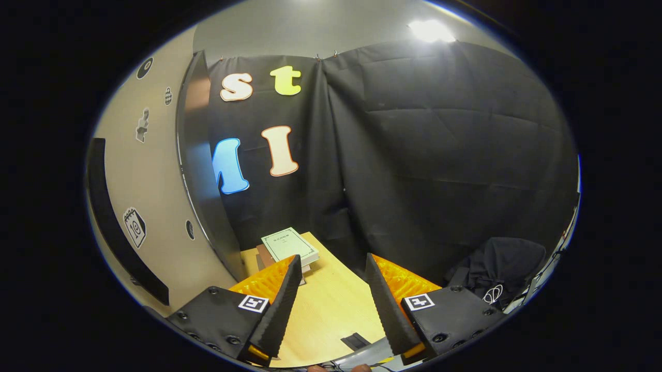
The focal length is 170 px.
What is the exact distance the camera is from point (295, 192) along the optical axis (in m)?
0.904

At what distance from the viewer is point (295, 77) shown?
2.602ft

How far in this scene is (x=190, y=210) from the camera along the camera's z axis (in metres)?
0.239

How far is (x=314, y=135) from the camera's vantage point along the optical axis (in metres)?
0.882

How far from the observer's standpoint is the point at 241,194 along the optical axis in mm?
725

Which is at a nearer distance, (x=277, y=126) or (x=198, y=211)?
(x=198, y=211)

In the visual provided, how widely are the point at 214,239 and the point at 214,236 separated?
1.0 centimetres

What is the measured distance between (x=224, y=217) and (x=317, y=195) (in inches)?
21.31

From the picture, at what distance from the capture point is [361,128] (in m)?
0.757

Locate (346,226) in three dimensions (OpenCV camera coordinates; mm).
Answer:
(88, 247, 976)

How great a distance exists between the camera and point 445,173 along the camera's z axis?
0.562m

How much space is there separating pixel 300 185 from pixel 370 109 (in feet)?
1.930

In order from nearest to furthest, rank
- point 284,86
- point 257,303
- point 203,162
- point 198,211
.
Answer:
point 257,303, point 198,211, point 203,162, point 284,86

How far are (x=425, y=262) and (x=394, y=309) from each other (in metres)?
0.842

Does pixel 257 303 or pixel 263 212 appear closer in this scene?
pixel 257 303

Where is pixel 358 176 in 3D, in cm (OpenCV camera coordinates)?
(13.6, -7.5, 82.5)

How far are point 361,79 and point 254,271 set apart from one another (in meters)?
1.161

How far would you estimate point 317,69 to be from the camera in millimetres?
826

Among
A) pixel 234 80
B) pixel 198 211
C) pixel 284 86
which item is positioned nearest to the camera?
pixel 198 211

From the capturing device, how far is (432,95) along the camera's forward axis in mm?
497

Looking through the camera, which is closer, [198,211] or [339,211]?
[198,211]

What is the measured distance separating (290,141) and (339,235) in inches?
27.63

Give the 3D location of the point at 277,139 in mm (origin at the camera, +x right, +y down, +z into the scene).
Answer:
(-286, -305, 803)
